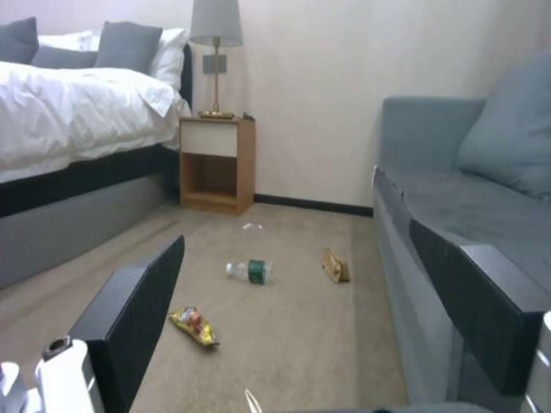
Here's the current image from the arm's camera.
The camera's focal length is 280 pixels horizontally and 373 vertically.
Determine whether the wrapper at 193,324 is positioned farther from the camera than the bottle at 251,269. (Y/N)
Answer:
N
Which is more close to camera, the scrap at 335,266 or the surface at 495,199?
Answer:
the surface at 495,199
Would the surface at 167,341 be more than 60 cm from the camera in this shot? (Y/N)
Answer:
Y
